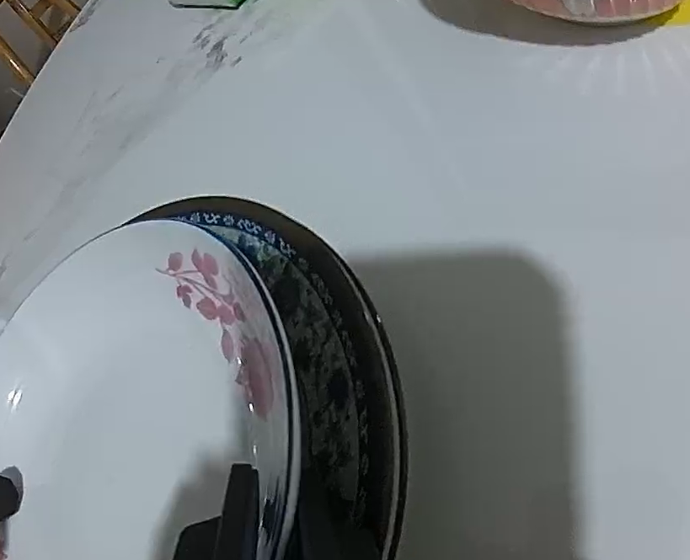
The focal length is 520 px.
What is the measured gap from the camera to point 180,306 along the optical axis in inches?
6.52

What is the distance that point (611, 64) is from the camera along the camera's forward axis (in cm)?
16.0

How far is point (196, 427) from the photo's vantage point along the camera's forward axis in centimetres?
15.6

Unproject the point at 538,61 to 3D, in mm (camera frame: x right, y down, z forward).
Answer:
(75, -84, 175)

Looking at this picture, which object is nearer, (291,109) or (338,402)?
(338,402)

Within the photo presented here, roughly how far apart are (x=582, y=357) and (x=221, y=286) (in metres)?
0.10

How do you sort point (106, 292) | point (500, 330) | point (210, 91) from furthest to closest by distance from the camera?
point (210, 91) → point (106, 292) → point (500, 330)

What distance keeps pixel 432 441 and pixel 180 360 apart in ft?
0.28

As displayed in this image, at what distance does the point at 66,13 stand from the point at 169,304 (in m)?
1.39

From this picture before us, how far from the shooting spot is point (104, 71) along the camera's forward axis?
0.39m

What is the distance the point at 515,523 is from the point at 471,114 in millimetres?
135

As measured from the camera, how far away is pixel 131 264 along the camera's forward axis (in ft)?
0.56

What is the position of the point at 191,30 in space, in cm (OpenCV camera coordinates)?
(-10.2, -18.0, 32.6)

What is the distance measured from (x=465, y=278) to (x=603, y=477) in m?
0.07

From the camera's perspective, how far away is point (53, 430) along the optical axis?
0.18 metres

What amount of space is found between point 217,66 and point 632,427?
27.5 centimetres

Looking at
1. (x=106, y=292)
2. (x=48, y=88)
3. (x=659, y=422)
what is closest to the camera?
(x=659, y=422)

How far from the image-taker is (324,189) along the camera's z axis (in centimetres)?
19.6

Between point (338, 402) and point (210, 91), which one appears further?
point (210, 91)

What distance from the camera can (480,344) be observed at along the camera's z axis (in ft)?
0.47

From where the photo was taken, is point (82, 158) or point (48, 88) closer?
point (82, 158)

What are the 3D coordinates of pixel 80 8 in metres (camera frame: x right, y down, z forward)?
(-0.716, -0.813, 1.198)

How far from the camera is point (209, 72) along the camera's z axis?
283 mm
